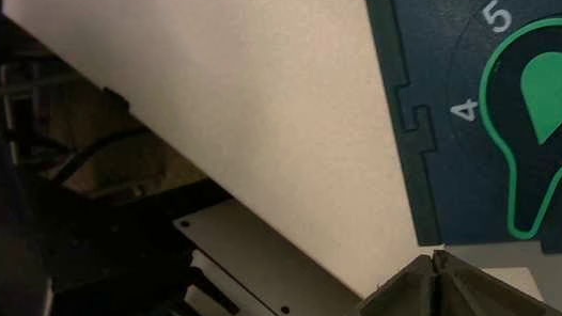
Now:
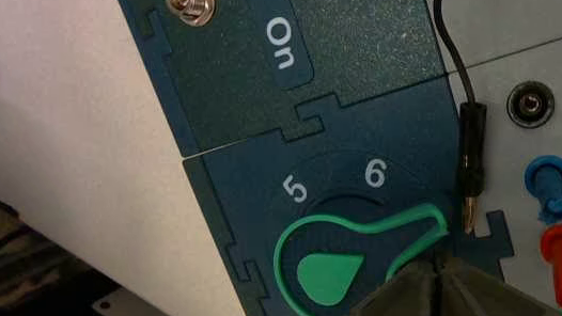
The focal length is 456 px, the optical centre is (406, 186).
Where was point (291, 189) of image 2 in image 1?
[491, 17]
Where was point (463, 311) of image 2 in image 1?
on the gripper
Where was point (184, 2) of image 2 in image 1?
out of view
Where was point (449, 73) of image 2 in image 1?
out of view
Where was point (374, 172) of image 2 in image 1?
out of view
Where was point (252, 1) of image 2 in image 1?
out of view
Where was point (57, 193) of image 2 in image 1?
[171, 84]
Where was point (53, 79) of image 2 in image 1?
out of view
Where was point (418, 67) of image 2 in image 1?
out of view
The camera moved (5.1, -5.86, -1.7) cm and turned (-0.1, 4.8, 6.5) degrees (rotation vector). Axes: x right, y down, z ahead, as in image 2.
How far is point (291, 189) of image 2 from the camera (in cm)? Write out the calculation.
Match in image 1: (491, 17)
Lens distortion: small
Without the rotation = (491, 17) rotated by (0.1, -4.8, -6.5) degrees = (433, 12)
Shift in y = 12 - 189 = -177 px
Pixels from centre = 12 - 186 = -174 px
Depth = (focal length * move down - pixels from centre * move ahead) / shift = (456 * (-5.86) - (-174) * (-1.7)) / (-177) = (-2672.16 - 295.8) / (-177) = -2967.96 / (-177) = 16.8 cm
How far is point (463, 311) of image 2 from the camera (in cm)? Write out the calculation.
Match in image 1: it moves with the camera, so can't triangulate
Depth by eye ≈ 10.1 cm
